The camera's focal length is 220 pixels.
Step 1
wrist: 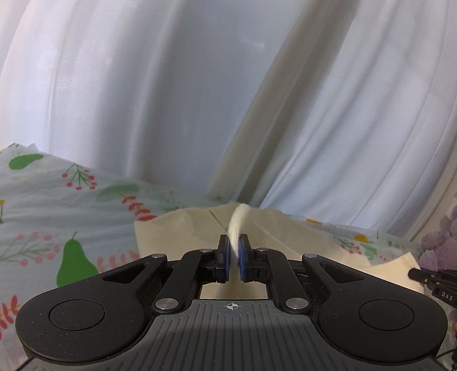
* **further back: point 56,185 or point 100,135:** Point 100,135
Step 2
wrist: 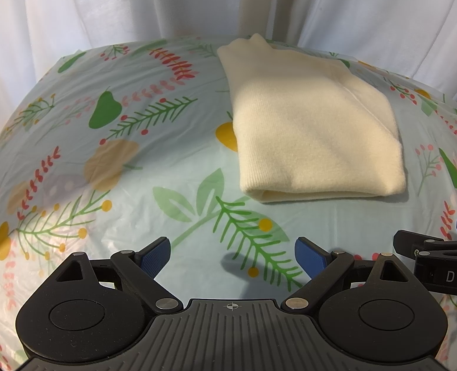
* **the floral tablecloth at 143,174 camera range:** 23.7 centimetres
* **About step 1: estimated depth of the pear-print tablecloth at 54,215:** 25.5 centimetres
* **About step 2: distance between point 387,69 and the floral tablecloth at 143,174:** 61.3 centimetres
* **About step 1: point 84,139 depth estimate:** 37.8 centimetres
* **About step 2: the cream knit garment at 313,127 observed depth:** 21.4 centimetres
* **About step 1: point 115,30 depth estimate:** 27.6 centimetres
